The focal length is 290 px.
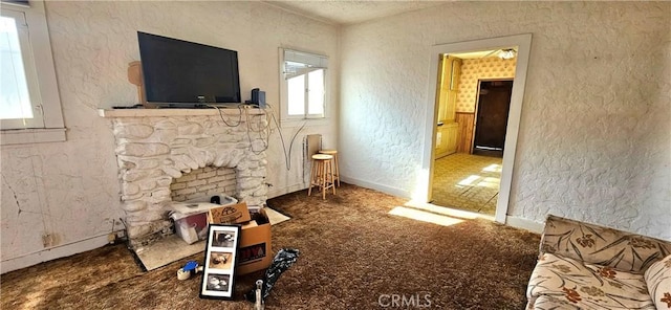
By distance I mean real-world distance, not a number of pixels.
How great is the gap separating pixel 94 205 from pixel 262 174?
1.55 metres

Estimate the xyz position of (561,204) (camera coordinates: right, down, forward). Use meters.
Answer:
(2.26, 0.50, 2.86)

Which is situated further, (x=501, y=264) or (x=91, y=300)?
(x=501, y=264)

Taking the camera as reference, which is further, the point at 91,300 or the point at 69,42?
the point at 69,42

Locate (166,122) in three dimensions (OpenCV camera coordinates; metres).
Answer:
(-1.55, -0.30, 2.61)

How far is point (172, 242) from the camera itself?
2666 millimetres

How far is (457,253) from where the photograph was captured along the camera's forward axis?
2537 mm

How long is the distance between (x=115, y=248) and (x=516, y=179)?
3998 mm

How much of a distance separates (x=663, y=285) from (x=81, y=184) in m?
3.89

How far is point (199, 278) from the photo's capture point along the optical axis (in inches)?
85.0

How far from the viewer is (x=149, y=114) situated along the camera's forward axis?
248 centimetres

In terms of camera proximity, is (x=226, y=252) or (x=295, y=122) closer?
(x=226, y=252)

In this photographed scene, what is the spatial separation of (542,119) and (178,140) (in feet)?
11.7

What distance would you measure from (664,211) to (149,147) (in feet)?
14.5

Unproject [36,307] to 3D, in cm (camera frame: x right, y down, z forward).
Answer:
(-192, 98, 184)

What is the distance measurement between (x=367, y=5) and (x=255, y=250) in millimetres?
2973

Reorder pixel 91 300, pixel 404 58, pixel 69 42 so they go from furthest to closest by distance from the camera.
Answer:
1. pixel 404 58
2. pixel 69 42
3. pixel 91 300

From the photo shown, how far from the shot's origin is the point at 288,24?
3693 millimetres

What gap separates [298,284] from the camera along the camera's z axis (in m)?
2.09

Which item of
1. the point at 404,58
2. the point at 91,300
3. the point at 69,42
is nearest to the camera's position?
the point at 91,300

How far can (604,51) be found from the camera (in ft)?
8.17

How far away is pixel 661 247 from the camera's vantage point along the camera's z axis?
5.45 ft

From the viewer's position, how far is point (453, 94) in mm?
7273
